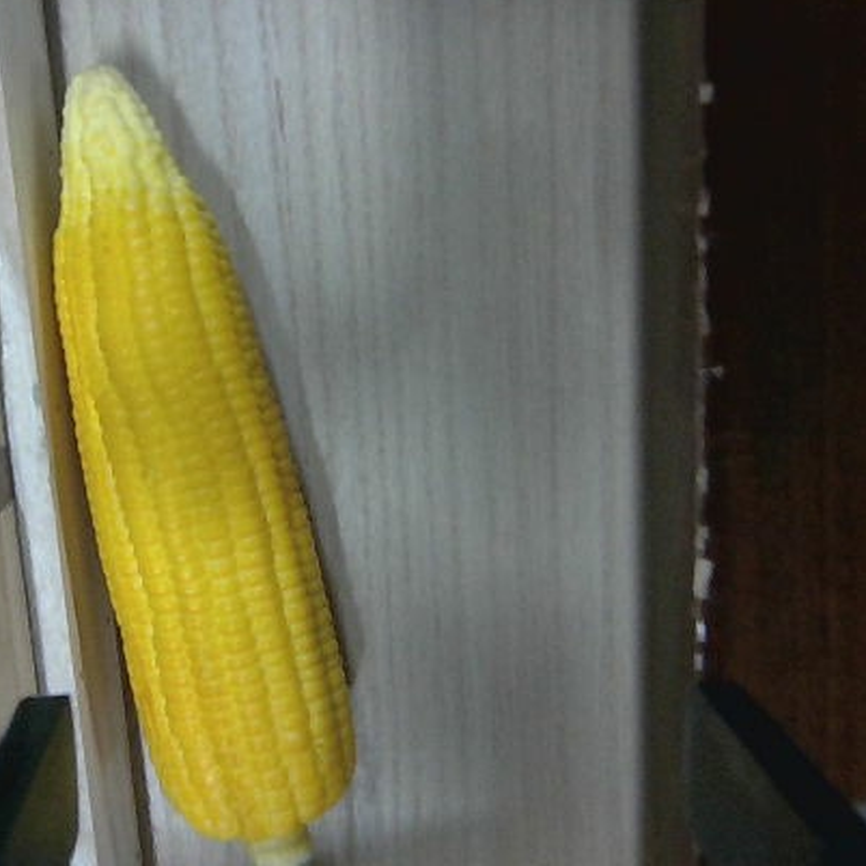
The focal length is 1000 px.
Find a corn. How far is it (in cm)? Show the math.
Pixel: (192, 567)
Edge pixels: (86, 492), (289, 444)
Size in pixels = √((289 − 86)² + (492 − 444)²) = 209 px
True size ≈ 3.6 cm
Depth = focal length × true size / size in pixels = 1000 × 3.6 / 209 = 17.2 cm
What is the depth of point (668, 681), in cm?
18.6
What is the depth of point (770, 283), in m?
0.17
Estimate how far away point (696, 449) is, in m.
0.17
